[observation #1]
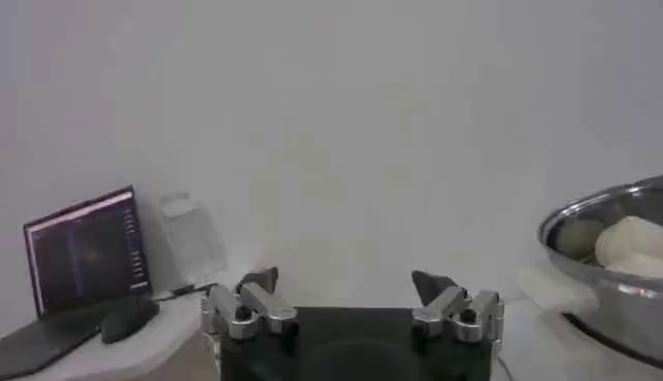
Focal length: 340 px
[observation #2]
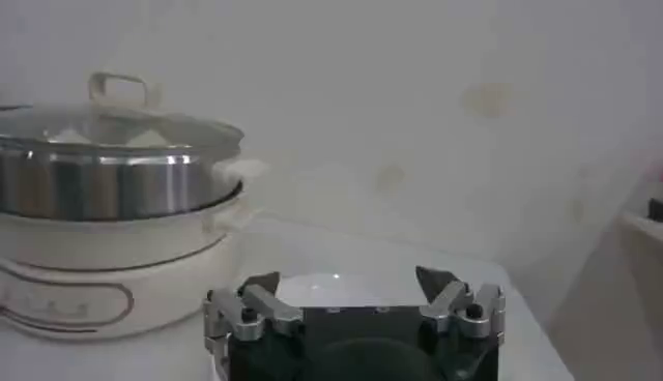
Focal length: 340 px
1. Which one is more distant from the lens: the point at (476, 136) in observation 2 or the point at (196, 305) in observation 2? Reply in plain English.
The point at (476, 136) in observation 2.
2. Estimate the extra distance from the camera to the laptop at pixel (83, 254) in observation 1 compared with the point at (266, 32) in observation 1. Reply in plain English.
Estimated 13.5 centimetres.
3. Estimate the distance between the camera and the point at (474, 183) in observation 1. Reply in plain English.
That's 64.7 centimetres.
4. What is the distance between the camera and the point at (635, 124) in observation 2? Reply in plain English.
59.4 centimetres, roughly.
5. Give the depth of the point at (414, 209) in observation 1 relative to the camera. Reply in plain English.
It's roughly 68.2 centimetres from the lens.
